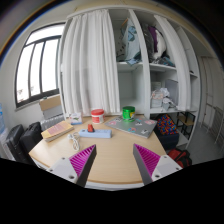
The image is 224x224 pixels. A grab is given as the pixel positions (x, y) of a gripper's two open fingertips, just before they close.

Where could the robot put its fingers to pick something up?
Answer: [[71, 143], [78, 136]]

